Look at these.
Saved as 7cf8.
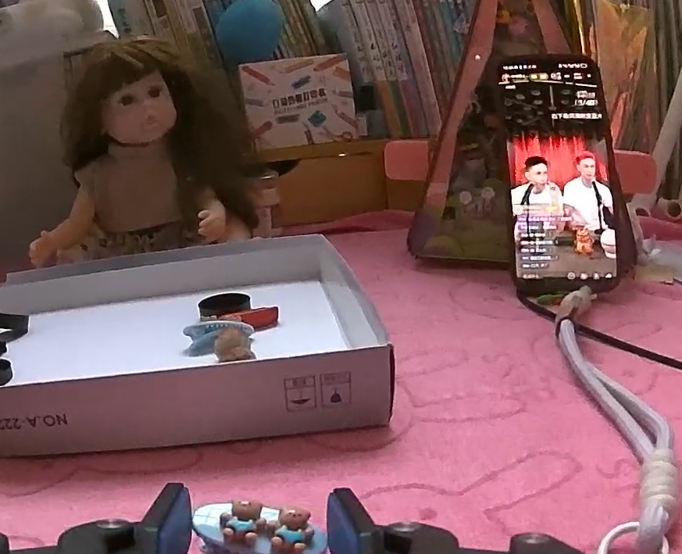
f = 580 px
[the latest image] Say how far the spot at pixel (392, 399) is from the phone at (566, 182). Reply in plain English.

Approximately 219 mm.

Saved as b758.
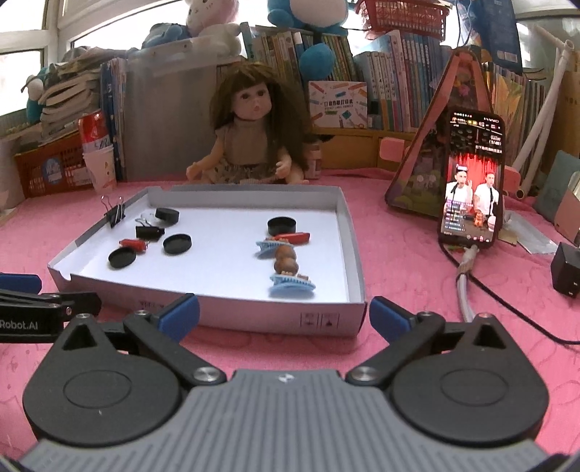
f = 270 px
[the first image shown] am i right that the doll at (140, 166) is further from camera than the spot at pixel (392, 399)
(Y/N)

Y

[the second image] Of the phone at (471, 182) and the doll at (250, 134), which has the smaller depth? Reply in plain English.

It's the phone.

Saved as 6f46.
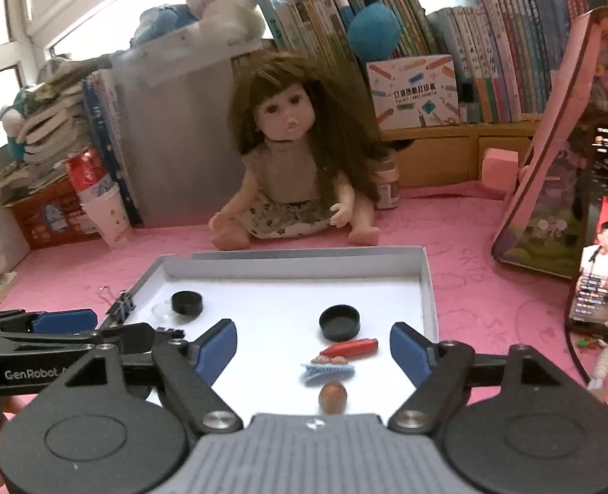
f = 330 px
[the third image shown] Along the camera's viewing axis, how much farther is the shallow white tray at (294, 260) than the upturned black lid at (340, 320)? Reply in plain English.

By about 59 mm.

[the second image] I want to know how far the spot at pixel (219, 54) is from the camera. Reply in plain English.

464 mm or so.

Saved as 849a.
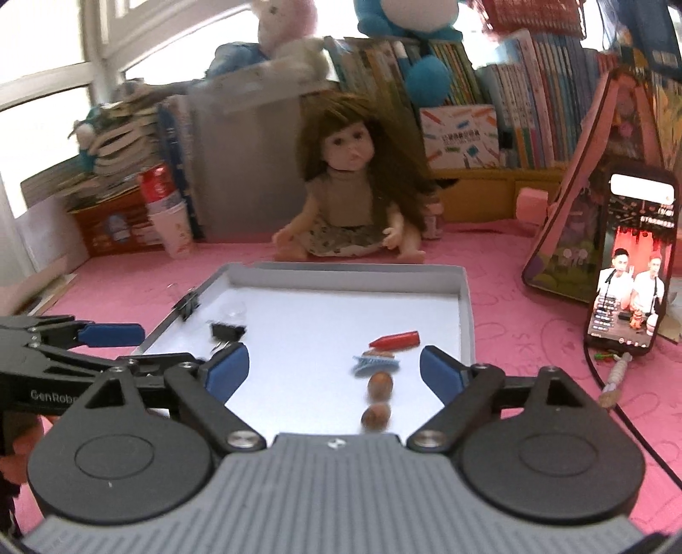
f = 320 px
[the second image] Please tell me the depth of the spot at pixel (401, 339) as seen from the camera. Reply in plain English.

Maybe 70 mm.

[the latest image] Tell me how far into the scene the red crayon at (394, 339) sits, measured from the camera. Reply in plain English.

Estimated at 276 mm.

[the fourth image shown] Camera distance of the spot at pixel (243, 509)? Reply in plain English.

37 mm from the camera.

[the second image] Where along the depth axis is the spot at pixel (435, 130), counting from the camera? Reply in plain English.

It's roughly 302 mm from the lens.

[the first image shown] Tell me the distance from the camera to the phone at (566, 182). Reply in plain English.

I'd say 382 mm.

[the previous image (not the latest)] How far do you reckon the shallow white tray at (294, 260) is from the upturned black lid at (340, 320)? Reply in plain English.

It's about 87 mm.

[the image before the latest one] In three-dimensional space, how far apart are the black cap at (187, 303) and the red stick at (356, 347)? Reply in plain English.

Looks like 175 mm.

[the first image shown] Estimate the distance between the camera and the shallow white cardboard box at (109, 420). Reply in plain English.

216 mm.

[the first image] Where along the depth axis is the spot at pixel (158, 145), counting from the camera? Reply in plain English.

Looks like 510 mm.

